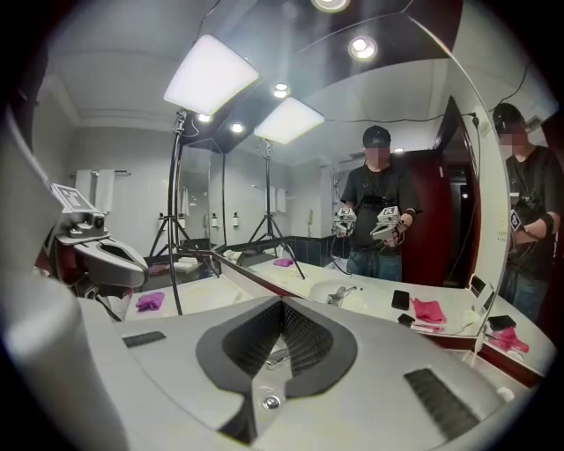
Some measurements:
need distance pixel 248,284 to pixel 204,281
[millimeters] Tell me briefly.
Answer:
Estimated: 370 millimeters.
What's the z-distance of pixel 182,161 from the camera, in millimeters? Tell me briefly.
Answer:
Estimated at 1032 millimeters.
Is pixel 231,198 in front of pixel 204,281, as seen from the camera?
Answer:
no
How far is pixel 327,168 away from pixel 315,133, in millimeters? Tell me briefly.
Answer:
About 665 millimeters.
Taking depth into account, what's the distance between pixel 221,122 and pixel 231,198, in millimeters? Tell me briefly.
Answer:
Looks like 813 millimeters.
Depth to pixel 221,122, please. [millimeters] Tell me briefly.
Answer:
About 800 millimeters.
